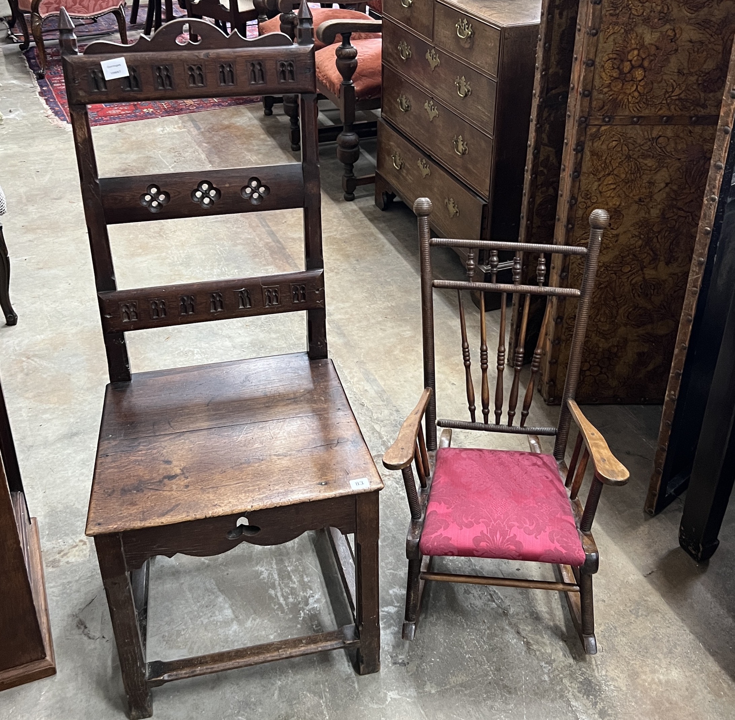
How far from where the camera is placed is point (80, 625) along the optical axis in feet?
6.99

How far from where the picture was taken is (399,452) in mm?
1786

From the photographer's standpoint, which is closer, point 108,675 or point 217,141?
point 108,675

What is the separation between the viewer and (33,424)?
2854 mm

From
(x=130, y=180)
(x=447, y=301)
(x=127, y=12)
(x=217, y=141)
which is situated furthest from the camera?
(x=127, y=12)

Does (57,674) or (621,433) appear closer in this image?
(57,674)

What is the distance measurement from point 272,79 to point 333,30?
247cm

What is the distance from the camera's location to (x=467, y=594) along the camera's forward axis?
223 cm

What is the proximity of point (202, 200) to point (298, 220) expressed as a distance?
2.51 metres

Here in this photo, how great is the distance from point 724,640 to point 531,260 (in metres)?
1.52

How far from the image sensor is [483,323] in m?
2.23

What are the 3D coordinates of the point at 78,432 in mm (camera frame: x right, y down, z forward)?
(-1002, 253, 2811)

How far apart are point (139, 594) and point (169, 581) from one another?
15 centimetres

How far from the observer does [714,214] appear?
2037mm

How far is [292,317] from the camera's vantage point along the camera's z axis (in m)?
3.50

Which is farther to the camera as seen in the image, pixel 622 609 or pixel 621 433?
pixel 621 433

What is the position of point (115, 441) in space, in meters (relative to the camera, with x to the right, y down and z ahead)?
(-0.58, 0.19, 1.86)

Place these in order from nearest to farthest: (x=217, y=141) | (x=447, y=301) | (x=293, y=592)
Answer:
(x=293, y=592), (x=447, y=301), (x=217, y=141)

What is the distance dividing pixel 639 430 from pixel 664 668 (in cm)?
100

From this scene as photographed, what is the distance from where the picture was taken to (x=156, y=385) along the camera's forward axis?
2061 millimetres

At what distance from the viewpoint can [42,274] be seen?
3.80 metres

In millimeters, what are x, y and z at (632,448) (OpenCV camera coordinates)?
(896, 301, 2744)

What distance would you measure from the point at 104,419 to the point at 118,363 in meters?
0.16
